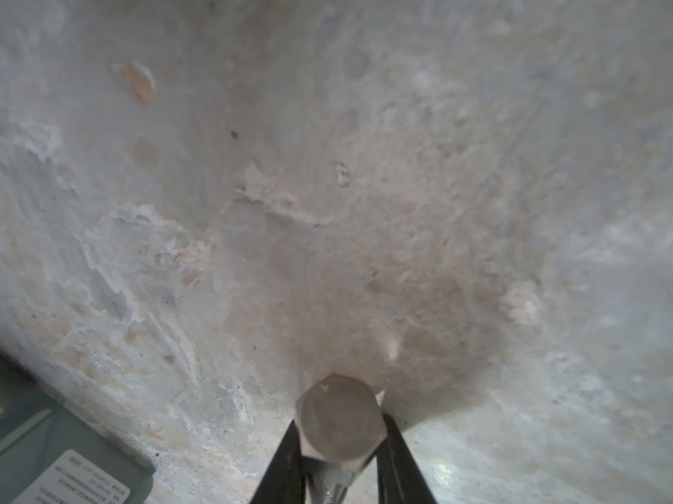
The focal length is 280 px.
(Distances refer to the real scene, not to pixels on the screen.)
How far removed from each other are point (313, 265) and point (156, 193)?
4.9 centimetres

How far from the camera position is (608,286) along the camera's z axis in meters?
0.059

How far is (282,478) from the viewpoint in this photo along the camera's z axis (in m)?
0.062

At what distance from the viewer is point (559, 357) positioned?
0.220 feet

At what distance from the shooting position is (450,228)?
64mm

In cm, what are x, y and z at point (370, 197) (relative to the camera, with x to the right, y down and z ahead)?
(0.8, -1.2, 6.6)

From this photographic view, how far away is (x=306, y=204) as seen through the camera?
2.80 inches

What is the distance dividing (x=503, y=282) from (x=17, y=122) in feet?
0.455

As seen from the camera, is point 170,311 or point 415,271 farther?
point 170,311

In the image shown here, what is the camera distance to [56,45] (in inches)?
2.91

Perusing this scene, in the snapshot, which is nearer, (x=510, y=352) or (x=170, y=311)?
(x=510, y=352)

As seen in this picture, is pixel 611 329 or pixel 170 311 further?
pixel 170 311

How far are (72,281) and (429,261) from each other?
12.7 cm

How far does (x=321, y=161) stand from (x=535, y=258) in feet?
0.169

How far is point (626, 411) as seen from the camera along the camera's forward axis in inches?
2.64

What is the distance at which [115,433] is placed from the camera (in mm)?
144

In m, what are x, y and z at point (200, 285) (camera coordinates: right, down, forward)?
(-0.043, 0.010, 0.091)

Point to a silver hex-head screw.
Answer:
(340, 415)
